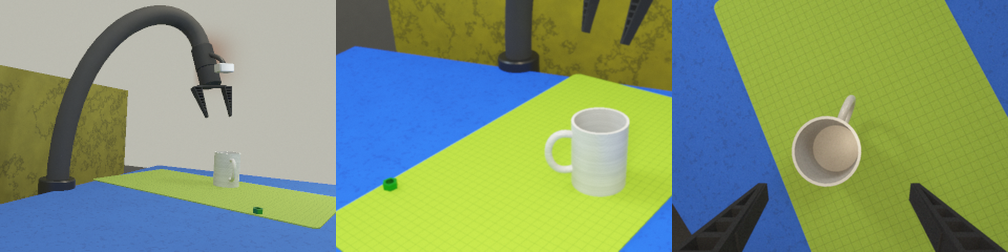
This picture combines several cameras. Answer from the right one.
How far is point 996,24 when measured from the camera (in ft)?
1.036

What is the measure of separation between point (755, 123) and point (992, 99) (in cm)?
36.1

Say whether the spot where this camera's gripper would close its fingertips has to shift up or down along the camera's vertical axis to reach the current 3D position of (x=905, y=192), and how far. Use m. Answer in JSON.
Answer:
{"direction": "down", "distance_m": 0.058}

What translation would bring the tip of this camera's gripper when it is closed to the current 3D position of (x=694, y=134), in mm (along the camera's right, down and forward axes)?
(-239, -23, 227)

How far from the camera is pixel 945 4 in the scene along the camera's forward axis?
0.322 m

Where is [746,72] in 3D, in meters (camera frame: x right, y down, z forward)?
(-0.152, -0.088, 0.344)

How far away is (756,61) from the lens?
0.344m

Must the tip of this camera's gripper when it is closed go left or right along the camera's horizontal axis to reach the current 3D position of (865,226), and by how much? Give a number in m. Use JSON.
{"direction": "right", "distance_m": 0.037}

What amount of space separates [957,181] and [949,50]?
0.193m

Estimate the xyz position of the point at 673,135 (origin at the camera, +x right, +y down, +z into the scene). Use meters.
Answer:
(-0.277, 0.016, 0.351)

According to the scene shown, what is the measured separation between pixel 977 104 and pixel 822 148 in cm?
23.6

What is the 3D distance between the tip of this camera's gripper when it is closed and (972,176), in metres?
0.263

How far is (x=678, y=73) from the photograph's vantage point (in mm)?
358

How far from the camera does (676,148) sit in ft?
1.144

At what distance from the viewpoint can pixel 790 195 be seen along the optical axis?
32.3 centimetres

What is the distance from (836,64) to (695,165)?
0.919ft

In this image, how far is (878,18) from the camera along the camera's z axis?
330 mm

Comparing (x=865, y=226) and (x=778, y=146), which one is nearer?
(x=865, y=226)

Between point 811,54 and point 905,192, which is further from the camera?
point 811,54

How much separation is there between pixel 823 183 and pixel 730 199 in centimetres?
19.8

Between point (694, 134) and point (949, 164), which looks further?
point (694, 134)

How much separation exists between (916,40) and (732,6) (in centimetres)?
30.6

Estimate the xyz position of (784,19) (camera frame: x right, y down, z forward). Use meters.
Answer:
(-0.091, -0.174, 0.345)

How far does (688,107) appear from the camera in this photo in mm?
352

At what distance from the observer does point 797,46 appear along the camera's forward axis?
339 mm
